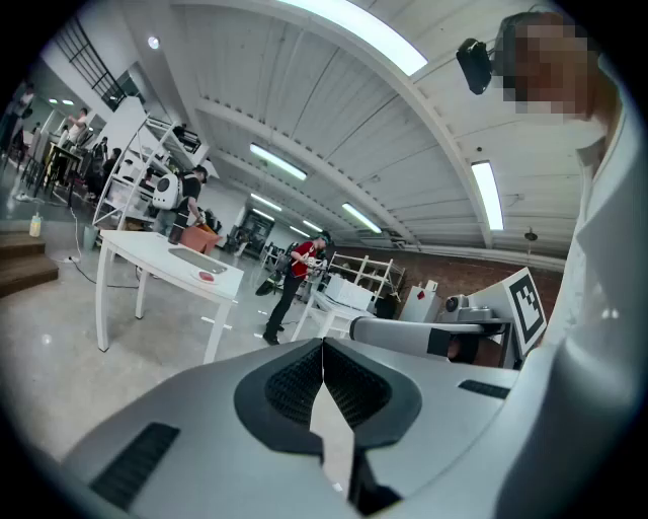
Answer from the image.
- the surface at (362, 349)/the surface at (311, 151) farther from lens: surface at (311, 151)
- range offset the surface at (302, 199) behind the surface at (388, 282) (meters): 0.8
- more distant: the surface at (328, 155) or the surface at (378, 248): surface at (378, 248)
